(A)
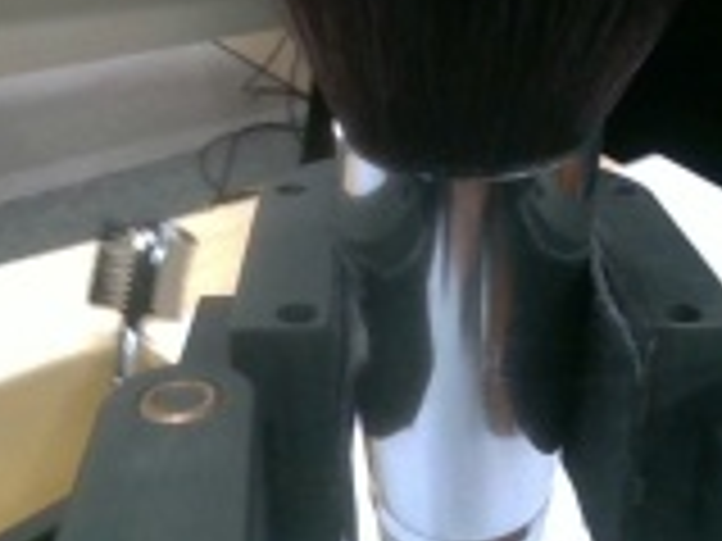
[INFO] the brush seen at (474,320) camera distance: 86 mm
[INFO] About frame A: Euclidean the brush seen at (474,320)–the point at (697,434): 20 mm
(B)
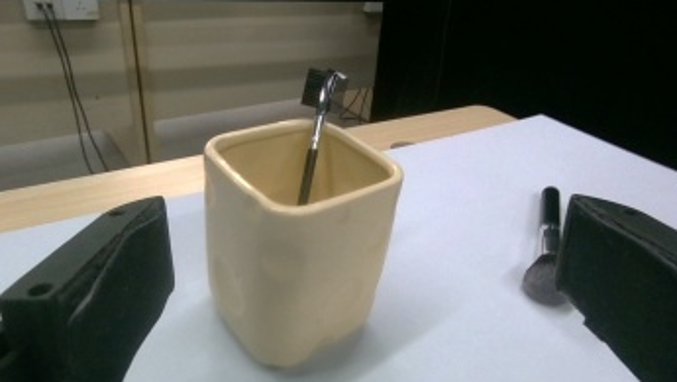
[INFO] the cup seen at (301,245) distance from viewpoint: 181 mm
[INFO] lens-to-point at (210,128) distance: 1674 mm
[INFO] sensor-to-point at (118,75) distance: 1269 mm
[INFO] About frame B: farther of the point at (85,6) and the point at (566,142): the point at (85,6)
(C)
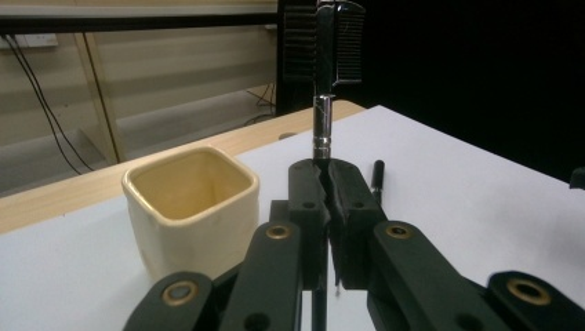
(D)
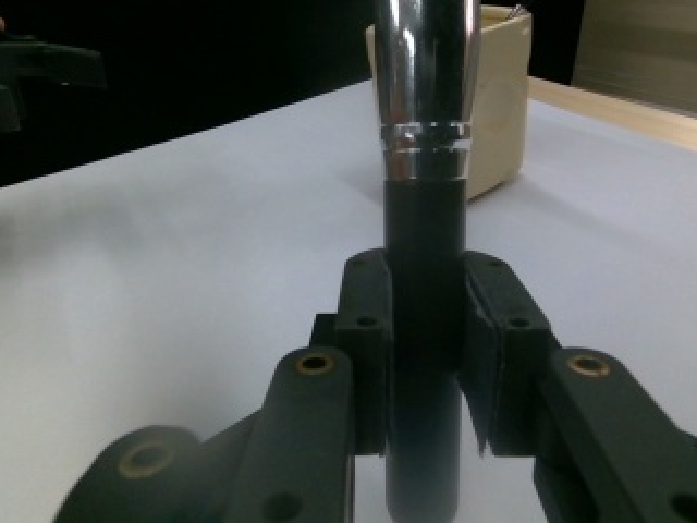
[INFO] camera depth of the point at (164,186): 418 mm
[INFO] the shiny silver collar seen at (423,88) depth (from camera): 72 mm
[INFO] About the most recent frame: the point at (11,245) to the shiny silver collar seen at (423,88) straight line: 408 mm
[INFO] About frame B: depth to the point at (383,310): 279 mm
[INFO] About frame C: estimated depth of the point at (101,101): 1283 mm
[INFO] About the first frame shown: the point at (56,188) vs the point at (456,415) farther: the point at (56,188)
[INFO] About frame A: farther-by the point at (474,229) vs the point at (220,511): 20 mm
